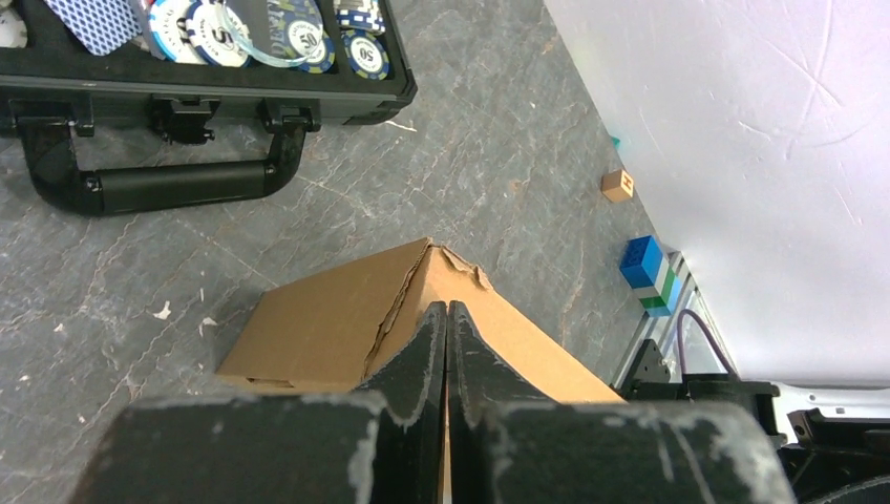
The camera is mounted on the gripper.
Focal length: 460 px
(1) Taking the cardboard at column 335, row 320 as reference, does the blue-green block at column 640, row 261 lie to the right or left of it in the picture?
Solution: Right
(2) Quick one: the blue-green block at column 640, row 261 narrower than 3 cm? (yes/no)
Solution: No
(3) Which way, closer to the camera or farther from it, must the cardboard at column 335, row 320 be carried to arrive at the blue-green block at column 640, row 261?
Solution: Farther
